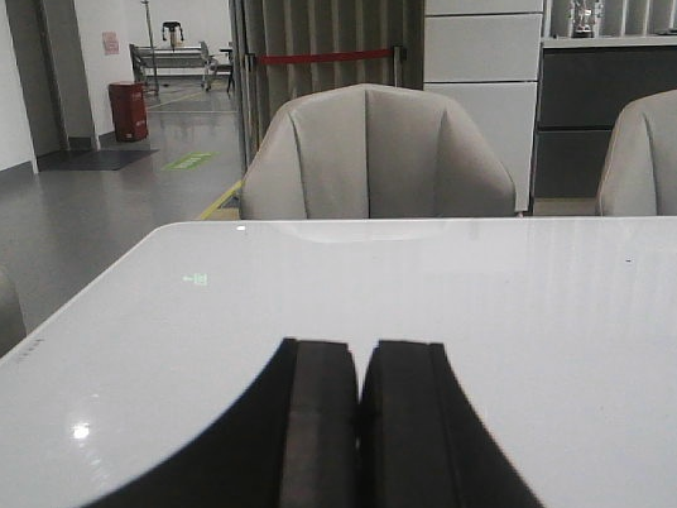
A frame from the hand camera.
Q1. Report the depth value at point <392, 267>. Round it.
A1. It's 74 centimetres away.

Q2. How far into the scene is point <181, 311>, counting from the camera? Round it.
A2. Its depth is about 64 centimetres.

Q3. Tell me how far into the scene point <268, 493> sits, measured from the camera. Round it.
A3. Maybe 8 centimetres.

